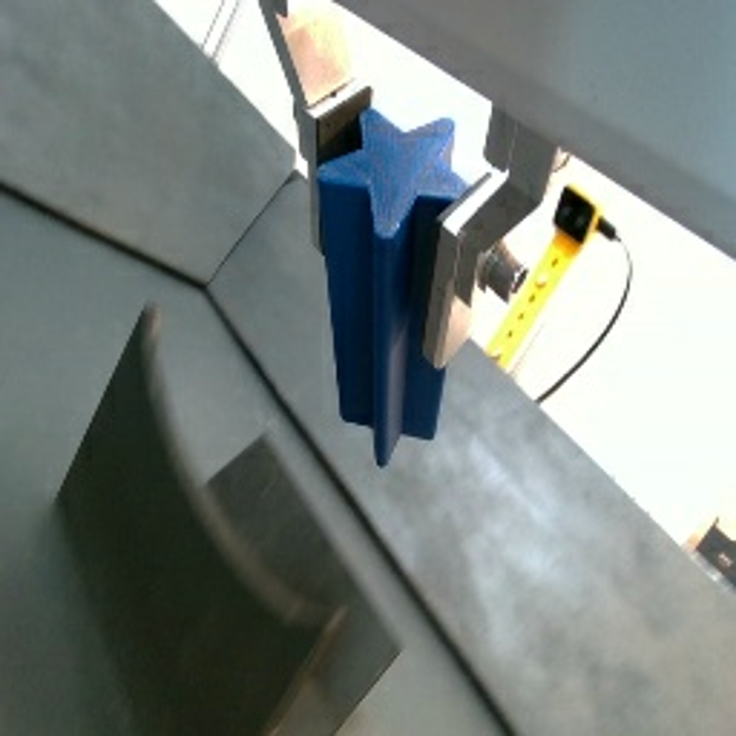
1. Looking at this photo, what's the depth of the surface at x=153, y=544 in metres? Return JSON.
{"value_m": 0.156}
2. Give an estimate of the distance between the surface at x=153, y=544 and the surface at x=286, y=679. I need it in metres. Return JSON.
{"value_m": 0.064}
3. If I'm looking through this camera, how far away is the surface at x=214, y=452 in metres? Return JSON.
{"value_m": 0.295}
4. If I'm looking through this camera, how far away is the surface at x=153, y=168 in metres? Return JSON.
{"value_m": 0.447}
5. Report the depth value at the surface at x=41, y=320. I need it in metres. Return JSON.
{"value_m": 0.266}
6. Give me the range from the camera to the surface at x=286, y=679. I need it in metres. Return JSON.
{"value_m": 0.122}
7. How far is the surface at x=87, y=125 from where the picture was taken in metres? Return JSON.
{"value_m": 0.392}
